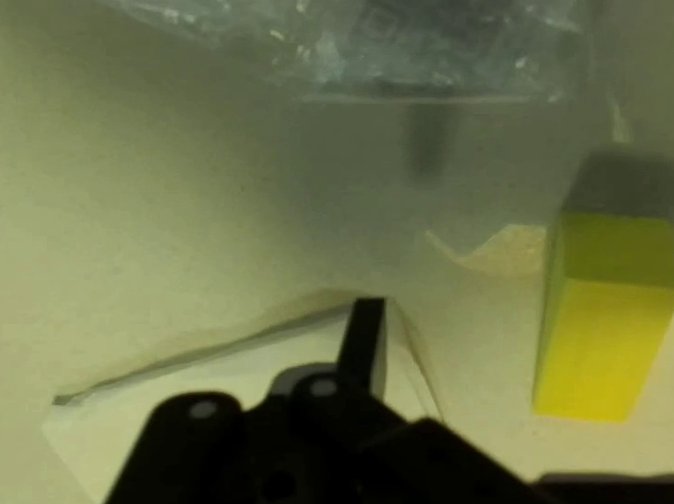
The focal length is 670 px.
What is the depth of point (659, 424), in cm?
20.7
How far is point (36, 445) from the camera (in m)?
0.220
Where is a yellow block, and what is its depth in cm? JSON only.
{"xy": [615, 270], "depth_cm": 16.7}
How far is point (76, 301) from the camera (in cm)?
19.8
